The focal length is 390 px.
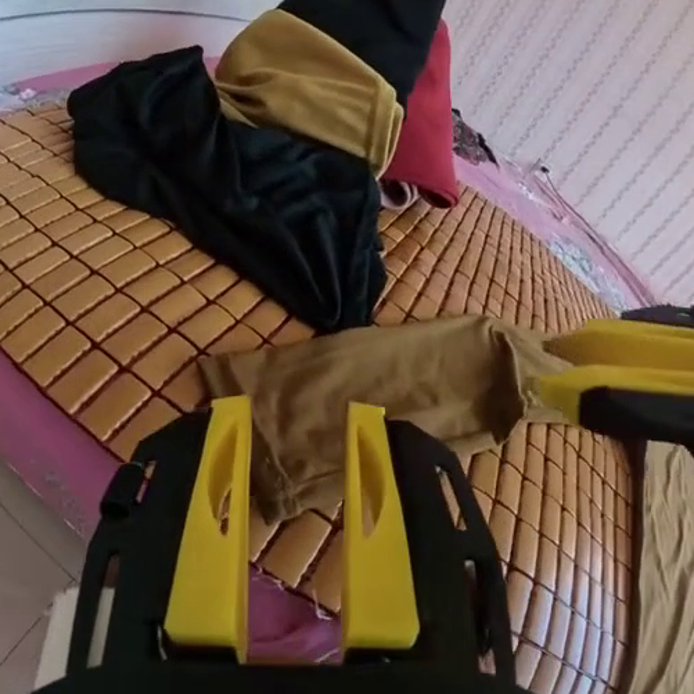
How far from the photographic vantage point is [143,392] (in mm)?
190

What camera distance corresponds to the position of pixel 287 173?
345mm

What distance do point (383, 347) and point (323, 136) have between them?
0.753ft

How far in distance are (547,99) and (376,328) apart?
1.707m

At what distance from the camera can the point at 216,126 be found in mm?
318

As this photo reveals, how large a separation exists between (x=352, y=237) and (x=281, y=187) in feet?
0.257

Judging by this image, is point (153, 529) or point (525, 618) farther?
point (525, 618)

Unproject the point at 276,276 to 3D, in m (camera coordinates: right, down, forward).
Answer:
(-0.053, -0.054, 0.293)

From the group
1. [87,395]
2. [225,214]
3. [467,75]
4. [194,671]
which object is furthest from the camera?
[467,75]

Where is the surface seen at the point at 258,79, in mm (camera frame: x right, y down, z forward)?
(-85, -286, 359)

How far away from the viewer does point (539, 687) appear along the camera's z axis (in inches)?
6.86

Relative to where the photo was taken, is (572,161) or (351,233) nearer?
(351,233)

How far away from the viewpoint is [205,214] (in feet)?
0.967

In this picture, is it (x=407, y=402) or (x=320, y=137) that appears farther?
(x=320, y=137)

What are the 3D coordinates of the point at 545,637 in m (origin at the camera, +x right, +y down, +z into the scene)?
(0.142, 0.188, 0.199)

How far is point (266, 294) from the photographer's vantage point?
11.27 inches

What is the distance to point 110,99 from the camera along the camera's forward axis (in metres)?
0.287

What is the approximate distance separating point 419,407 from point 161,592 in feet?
0.740

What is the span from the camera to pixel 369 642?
55 mm

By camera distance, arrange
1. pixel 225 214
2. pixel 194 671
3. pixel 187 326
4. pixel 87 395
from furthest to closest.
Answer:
pixel 225 214, pixel 187 326, pixel 87 395, pixel 194 671

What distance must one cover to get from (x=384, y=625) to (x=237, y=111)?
436 mm

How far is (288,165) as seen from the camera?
1.142ft

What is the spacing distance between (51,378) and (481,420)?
291 mm
